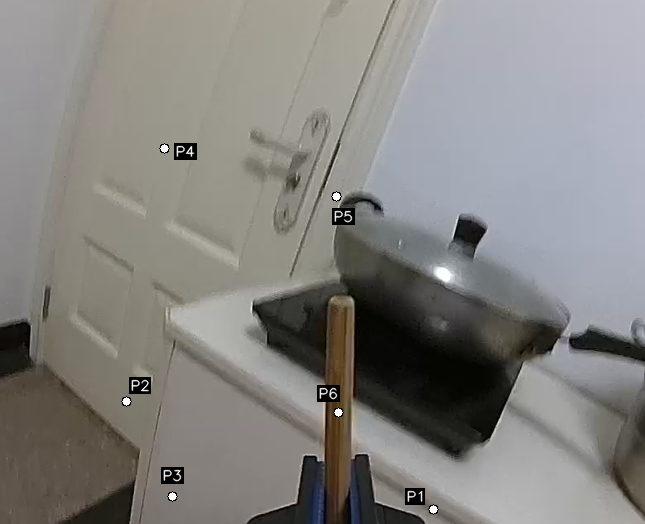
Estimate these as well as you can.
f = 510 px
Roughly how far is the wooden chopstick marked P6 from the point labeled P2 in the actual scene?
142.6 cm.
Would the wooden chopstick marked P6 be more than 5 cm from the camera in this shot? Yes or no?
Yes.
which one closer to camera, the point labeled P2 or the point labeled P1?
The point labeled P1.
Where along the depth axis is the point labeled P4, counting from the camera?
119.7 cm.
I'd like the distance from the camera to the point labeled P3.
56.8 cm.
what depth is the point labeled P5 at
97.9 cm.
